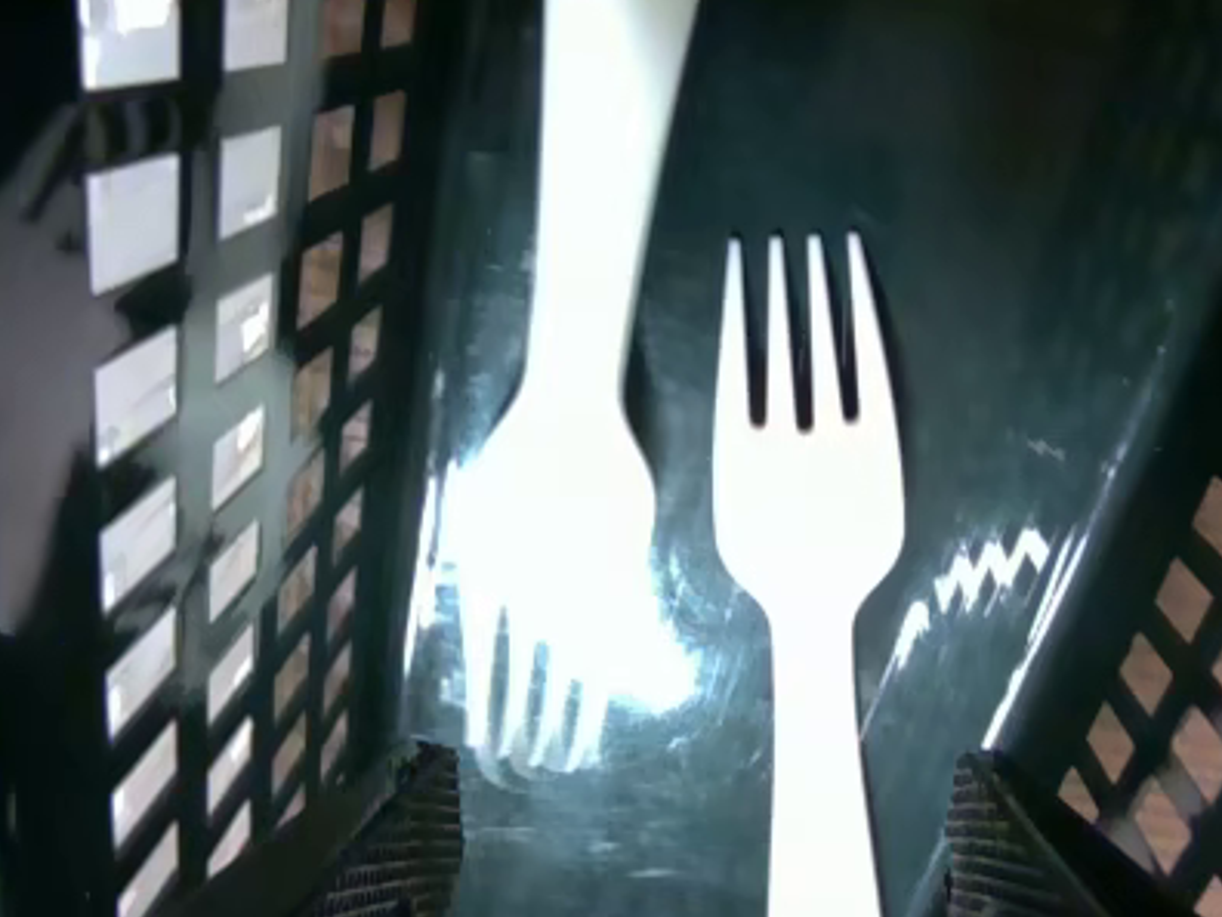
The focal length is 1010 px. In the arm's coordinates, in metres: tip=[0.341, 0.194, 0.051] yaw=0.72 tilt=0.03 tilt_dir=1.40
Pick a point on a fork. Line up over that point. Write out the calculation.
Fork: pixel (806, 480)
Where the gripper would land: (688, 537)
Gap right in the image ≈ 0.018 m
Gap up in the image ≈ 0.010 m
Image right, in the arm's axes = (cos(yaw), sin(yaw)) = (cos(0.72), sin(0.72)) = (0.752, 0.659)
Image up, in the arm's axes = (-sin(yaw), cos(yaw)) = (-0.659, 0.752)
Move = gap right × image right + gap up × image up = 0.018 × (0.752, 0.659) + 0.010 × (-0.659, 0.752) = (0.007, 0.019) m
Goal = tip + move = (0.341, 0.194) + (0.007, 0.019) = (0.348, 0.213) m
Distance to move = √(0.007² + 0.019²) = 0.02025 m
Lined up before moving (within 0.02 m)? 0.02025 ≥ 0.02, so no
